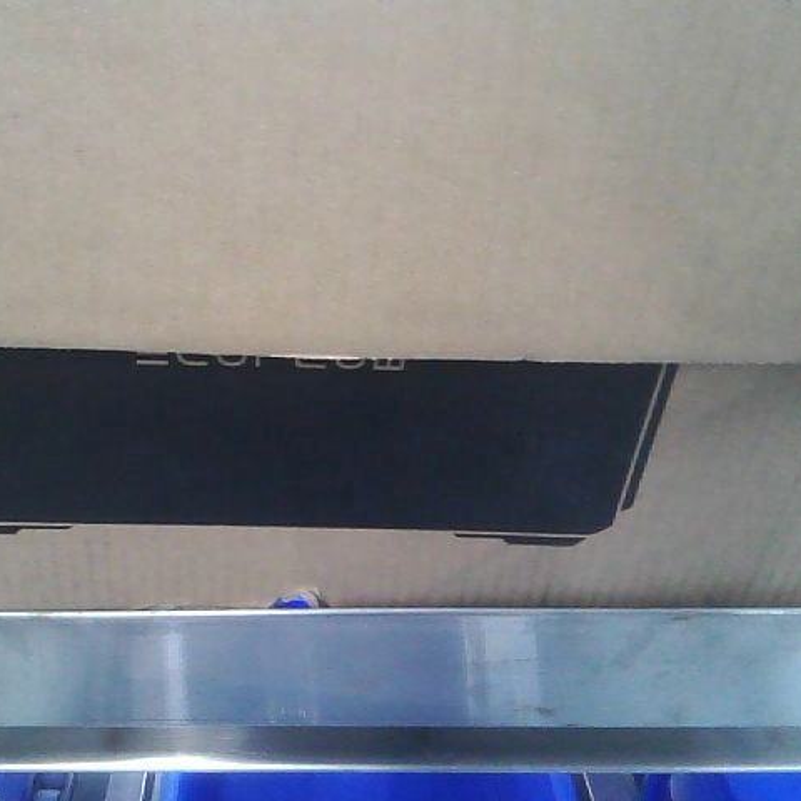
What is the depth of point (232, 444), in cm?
27.1
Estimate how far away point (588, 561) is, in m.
0.299
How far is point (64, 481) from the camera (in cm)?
27.5
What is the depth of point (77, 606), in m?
0.305
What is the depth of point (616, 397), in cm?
26.3
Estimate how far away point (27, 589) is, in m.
0.300
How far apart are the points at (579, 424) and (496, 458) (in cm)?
2.9
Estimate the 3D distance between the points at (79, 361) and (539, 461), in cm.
15.4
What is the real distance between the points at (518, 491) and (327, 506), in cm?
6.5
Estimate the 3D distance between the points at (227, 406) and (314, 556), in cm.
7.0
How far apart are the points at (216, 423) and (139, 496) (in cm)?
4.0
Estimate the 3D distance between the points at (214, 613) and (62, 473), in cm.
7.9
